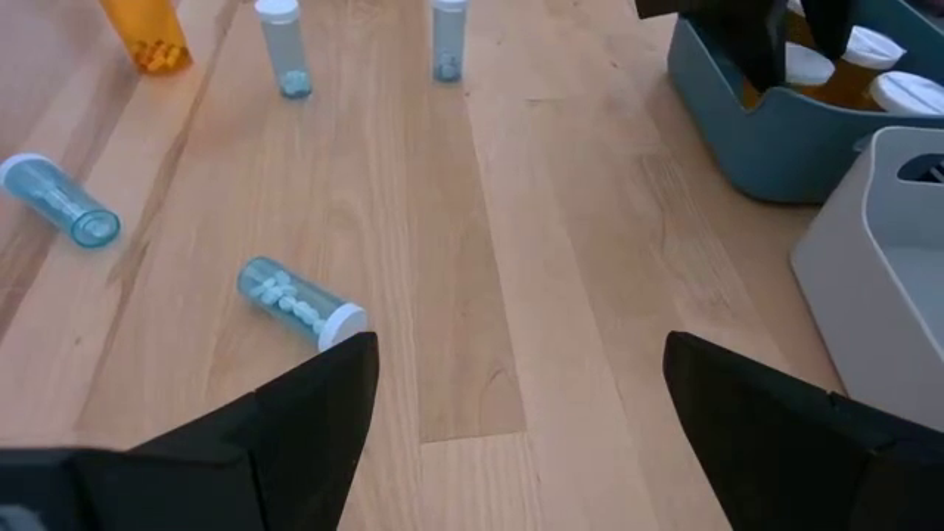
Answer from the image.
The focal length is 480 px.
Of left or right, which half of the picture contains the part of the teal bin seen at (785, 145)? right
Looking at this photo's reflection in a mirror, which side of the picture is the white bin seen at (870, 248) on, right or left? left
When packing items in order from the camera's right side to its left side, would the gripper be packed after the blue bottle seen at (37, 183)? no
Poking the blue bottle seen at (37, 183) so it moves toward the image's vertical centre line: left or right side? left
